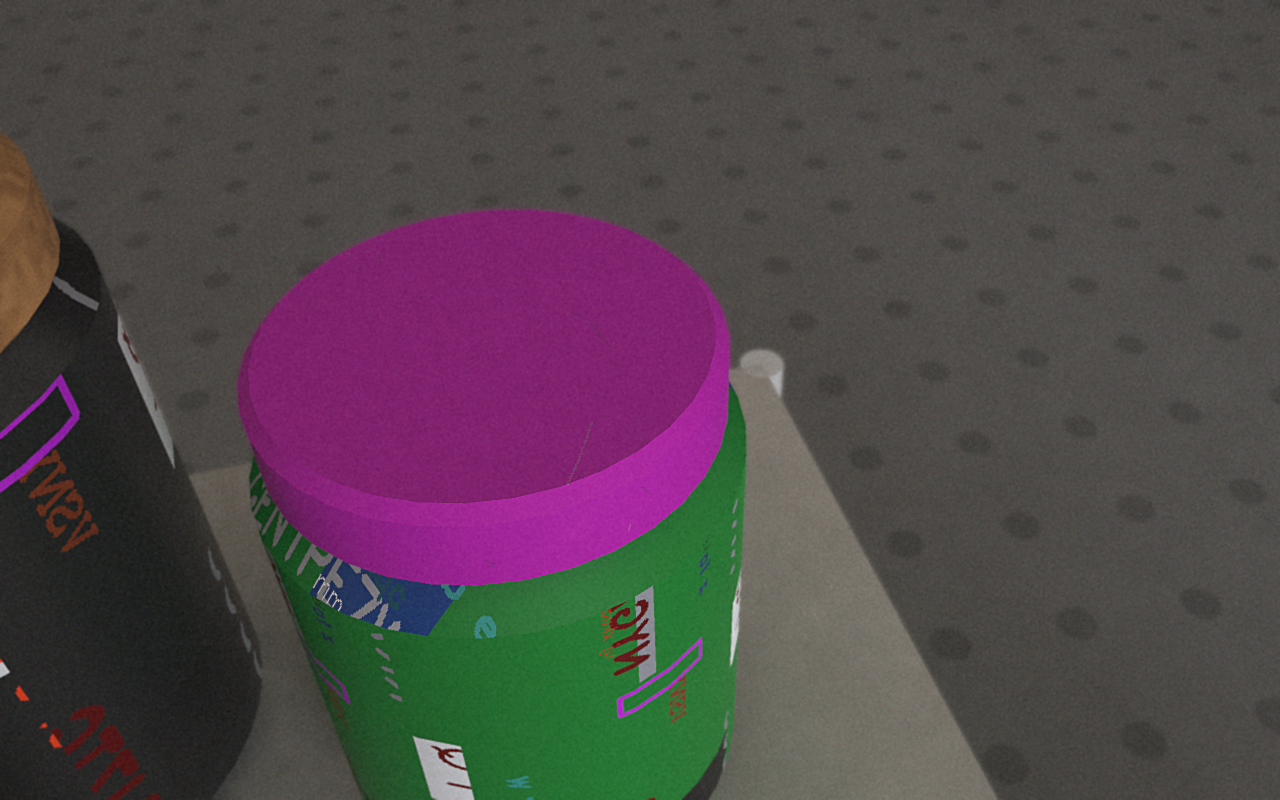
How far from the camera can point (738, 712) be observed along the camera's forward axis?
225 mm

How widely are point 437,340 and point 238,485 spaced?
144 millimetres

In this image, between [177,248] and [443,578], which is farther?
[177,248]

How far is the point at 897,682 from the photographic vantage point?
22.9 cm

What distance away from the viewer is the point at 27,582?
0.156 m

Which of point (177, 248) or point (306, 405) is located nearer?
point (306, 405)

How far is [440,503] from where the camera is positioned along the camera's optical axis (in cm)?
13.3

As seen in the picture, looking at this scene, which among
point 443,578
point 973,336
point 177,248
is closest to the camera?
point 443,578

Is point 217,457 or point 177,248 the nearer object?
point 217,457

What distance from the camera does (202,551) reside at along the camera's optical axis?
0.199 meters

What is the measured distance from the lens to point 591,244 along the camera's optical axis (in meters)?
0.173

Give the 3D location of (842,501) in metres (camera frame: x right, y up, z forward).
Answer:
(0.103, -0.051, 0.563)

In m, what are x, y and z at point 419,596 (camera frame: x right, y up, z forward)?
(-0.029, -0.025, 0.144)

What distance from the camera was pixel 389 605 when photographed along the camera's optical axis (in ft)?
0.473

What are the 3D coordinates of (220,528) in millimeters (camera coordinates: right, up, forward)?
(-101, -31, 267)

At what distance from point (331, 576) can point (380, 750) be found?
38 mm

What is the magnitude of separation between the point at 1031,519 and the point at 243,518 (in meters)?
0.405

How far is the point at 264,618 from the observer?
0.246 meters

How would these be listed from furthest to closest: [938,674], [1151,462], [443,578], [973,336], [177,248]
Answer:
[177,248], [973,336], [1151,462], [938,674], [443,578]

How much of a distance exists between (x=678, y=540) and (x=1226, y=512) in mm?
492

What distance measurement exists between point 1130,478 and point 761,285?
247 millimetres

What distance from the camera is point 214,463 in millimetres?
597

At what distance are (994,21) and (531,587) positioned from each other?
975 mm
